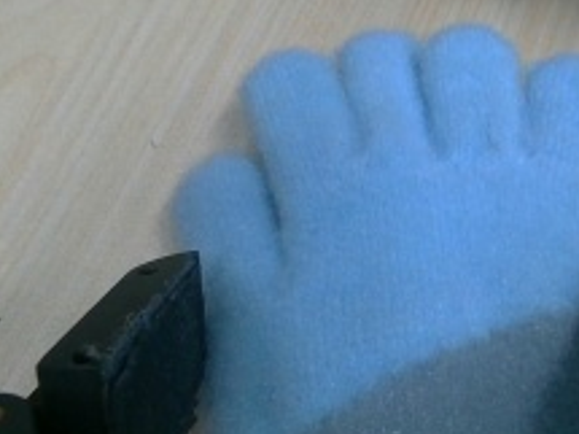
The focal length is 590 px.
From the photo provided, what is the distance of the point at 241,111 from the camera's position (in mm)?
137

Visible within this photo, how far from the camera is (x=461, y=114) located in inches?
3.89

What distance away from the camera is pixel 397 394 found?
78 mm

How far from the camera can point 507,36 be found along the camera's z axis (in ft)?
0.48

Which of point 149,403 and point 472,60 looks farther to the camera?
point 472,60

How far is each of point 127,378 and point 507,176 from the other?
2.55 inches

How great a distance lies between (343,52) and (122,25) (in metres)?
0.06

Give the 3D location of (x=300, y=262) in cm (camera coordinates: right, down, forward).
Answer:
(0.2, 0.7, 9.0)

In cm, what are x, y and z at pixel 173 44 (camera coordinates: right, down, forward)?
(-2.7, -4.1, 14.5)

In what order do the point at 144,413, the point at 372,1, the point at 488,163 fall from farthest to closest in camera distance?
the point at 372,1 → the point at 488,163 → the point at 144,413

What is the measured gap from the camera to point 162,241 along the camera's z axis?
123 mm

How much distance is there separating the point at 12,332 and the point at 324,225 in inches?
2.60

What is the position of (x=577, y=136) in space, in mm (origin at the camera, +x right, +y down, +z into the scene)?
(49, -14, 96)

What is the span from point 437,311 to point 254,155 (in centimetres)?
4.4

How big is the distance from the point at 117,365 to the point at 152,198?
6.5cm

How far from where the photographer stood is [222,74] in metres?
0.14

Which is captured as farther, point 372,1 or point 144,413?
point 372,1

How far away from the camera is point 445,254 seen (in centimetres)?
8.7

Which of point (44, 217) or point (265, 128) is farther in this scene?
point (44, 217)

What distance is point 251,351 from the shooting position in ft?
0.29

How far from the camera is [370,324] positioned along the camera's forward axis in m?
0.08

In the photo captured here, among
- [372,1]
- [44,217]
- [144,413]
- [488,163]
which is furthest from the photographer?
[372,1]

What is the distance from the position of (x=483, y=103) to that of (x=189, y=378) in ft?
0.22
